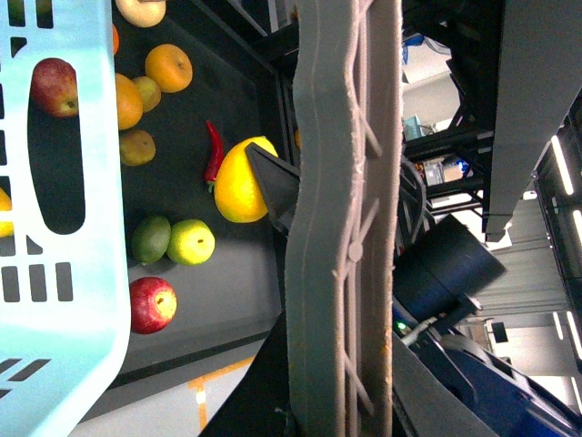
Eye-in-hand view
**In this picture, how far from the camera is the surface at [26, 355]?**
Around 8.0 in.

**camera to the surface at [320, 127] distance pls**
Around 2.6 in.

**How far off is the surface at [503, 131] from whoever took this picture?**
Around 26.6 in.

